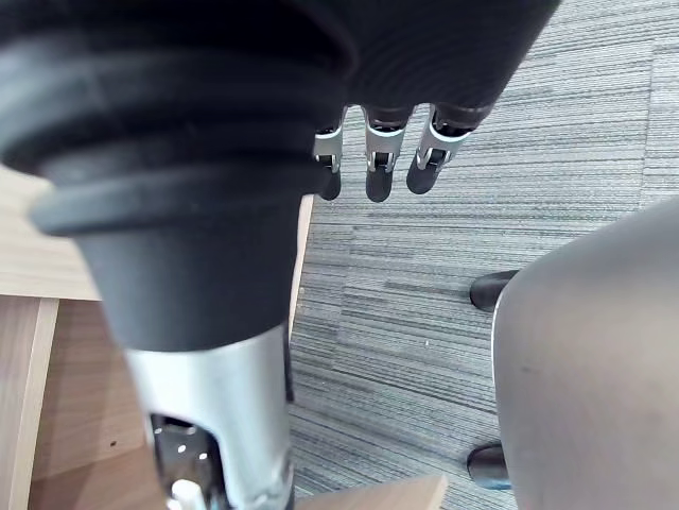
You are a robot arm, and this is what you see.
Is the spot at <509, 225> out past 20 cm from the camera?
A. Yes
B. No
A. Yes
Is the spot at <249, 347> out past 2.6 cm from the camera?
A. No
B. Yes
B. Yes
Is the spot at <570, 407> out past 20 cm from the camera?
A. Yes
B. No
B. No
Is the spot at <121, 336> out past 8.7 cm from the camera?
A. Yes
B. No
B. No
Is the spot at <211, 136> out past 10 cm from the camera?
A. Yes
B. No
B. No
